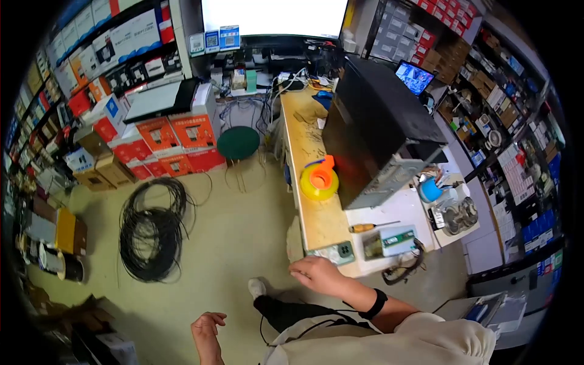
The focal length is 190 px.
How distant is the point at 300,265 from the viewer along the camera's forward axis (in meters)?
0.358

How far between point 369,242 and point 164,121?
125.0 centimetres

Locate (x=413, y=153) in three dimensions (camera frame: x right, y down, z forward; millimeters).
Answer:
(585, -172, 713)

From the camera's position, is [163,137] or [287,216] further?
[287,216]

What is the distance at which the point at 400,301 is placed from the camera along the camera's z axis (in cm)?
28.9

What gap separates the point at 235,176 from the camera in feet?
4.823

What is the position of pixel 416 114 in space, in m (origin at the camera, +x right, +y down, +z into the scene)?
(0.323, -0.190, 0.357)

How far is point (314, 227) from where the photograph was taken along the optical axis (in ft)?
2.081

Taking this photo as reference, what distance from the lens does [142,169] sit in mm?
1266

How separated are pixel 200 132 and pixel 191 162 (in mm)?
366

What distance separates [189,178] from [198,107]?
0.755 m

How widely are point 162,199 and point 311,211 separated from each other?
1.270 m

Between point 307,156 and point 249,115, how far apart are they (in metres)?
0.780

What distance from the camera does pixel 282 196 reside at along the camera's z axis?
4.894 ft

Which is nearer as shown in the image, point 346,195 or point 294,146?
point 346,195

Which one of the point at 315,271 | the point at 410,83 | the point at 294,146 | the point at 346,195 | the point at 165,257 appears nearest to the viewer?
the point at 315,271

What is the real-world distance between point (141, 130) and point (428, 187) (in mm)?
1648

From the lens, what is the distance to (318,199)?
0.683m

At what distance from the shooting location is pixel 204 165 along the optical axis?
1.438 m

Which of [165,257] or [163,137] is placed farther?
[165,257]

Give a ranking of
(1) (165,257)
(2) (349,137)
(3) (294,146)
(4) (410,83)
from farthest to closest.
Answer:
(1) (165,257), (4) (410,83), (3) (294,146), (2) (349,137)

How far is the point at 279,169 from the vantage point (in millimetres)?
1583

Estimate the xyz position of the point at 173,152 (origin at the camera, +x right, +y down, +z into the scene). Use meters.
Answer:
(-0.845, -0.286, 1.194)
